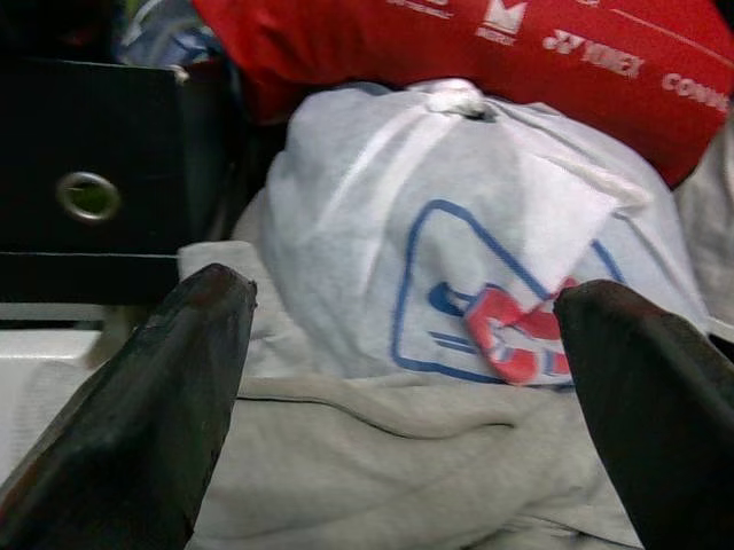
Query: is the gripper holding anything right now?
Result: No, the jaws are open with nothing gripped between them.
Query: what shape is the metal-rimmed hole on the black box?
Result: Round, like a ring
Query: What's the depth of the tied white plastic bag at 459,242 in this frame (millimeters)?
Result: approx. 226 mm
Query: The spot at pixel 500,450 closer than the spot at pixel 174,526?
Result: no
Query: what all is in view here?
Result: A tied white bag with a blue and red print, a red bag with white lettering, a black box with a metal-rimmed hole, some grey fabric and the two dark gripper fingers.
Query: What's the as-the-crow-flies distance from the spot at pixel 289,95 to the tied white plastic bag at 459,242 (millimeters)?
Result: approx. 205 mm
